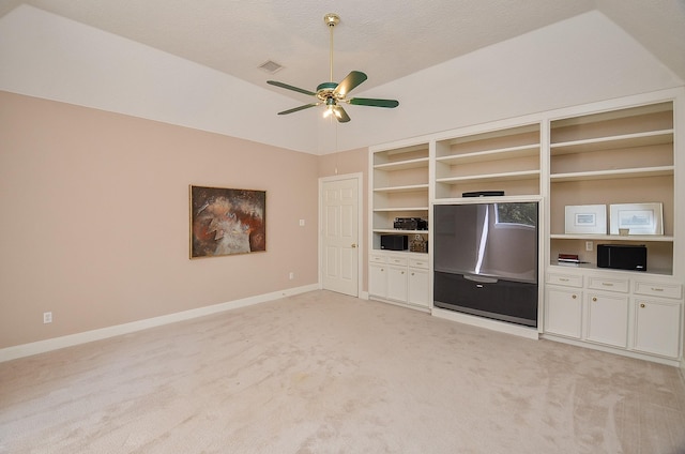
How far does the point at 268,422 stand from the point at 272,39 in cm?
367

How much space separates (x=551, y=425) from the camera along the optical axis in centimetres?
201

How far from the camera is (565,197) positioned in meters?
3.62

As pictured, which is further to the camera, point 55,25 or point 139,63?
point 139,63

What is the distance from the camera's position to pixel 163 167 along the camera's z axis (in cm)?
392

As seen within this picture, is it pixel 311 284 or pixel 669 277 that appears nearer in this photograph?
pixel 669 277

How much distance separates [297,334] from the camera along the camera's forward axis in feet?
11.8

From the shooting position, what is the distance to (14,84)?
115 inches

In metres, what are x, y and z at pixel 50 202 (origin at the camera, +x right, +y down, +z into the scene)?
(-3.03, -0.25, 3.16)

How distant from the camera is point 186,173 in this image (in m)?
4.14

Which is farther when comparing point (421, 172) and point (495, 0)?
point (421, 172)

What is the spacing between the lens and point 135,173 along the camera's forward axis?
3.70 metres

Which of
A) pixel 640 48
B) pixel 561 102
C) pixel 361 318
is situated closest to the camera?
pixel 640 48

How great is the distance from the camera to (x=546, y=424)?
6.63ft

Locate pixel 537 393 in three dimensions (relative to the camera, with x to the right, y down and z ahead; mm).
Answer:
(1532, 1305, 2381)

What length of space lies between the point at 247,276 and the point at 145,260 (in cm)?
147

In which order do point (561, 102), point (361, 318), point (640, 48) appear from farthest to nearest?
1. point (361, 318)
2. point (561, 102)
3. point (640, 48)

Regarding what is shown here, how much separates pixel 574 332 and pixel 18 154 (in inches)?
235

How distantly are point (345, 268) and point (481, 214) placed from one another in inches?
102

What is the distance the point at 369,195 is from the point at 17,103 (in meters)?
4.29

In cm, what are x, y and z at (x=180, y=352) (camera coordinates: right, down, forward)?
(-165, 128, 310)

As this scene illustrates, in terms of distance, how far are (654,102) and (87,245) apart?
5.96 m

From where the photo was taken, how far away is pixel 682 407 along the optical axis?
2.19 meters
